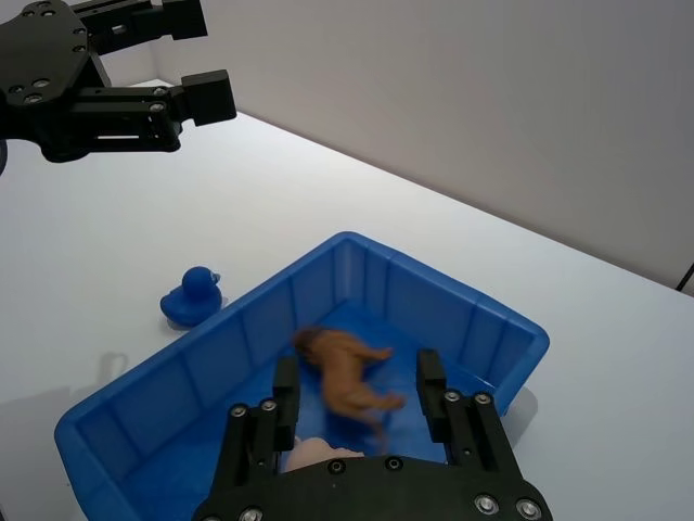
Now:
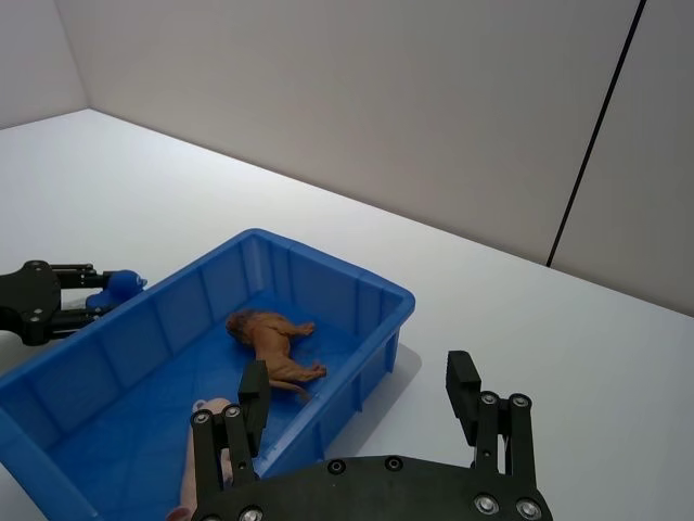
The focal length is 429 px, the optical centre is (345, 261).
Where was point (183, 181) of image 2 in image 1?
[256, 163]
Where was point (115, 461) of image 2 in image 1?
[197, 496]
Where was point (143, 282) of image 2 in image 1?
[217, 278]
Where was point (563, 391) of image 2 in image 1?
out of view
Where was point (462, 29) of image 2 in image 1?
[614, 0]
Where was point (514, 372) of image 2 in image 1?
[652, 428]
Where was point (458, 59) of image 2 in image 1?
[601, 37]
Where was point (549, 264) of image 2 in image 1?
[680, 288]
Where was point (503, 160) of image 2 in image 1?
[641, 163]
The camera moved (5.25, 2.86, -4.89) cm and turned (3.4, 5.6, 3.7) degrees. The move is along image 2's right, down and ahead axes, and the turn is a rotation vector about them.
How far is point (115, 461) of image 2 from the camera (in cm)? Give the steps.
Same point in image 1: (197, 496)
Lens distortion: small
Without the rotation = (197, 496) rotated by (-3.4, -5.6, -3.7) degrees = (160, 552)
Shift in y = 552 - 461 = 91 px
Pixels from centre = 552 - 261 = 291 px
Depth = (focal length · move down - pixels from centre · move ahead) / shift = (429 · 2.86 - 291 · (-4.89)) / 91 = (1226.94 - (-1422.99)) / 91 = 2649.93 / 91 = 29.1 cm
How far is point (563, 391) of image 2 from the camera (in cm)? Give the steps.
Same point in image 1: out of view, so can't triangulate
Estimated depth ≈ 34.8 cm
